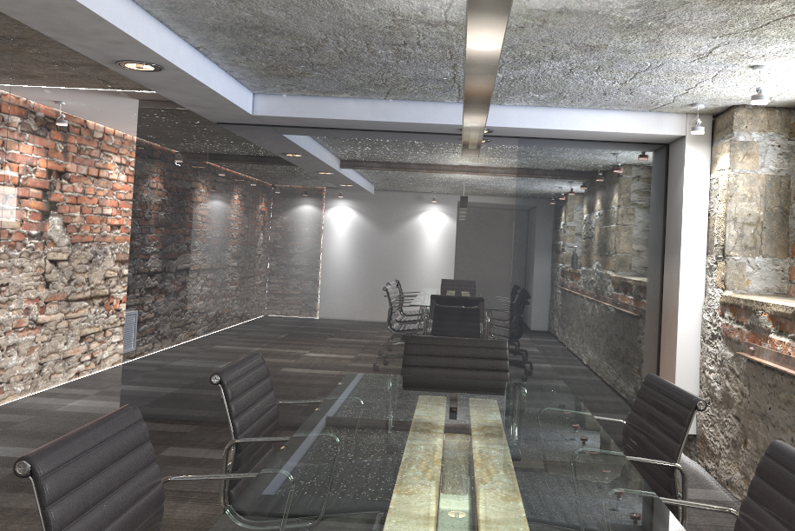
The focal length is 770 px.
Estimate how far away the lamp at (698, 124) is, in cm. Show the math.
Endpoints: (697, 103), (697, 135)
Real size ≈ 18.6 cm
Size in pixels = 135 - 103 = 32 px
Distance = focal length × real size / size in pixels = 770 × 18.6 / 32 = 447.6 cm
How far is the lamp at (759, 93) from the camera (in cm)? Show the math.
Endpoints: (759, 64), (759, 105)
Real size ≈ 19.2 cm
Size in pixels = 105 - 64 = 41 px
Distance = focal length × real size / size in pixels = 770 × 19.2 / 41 = 360.6 cm
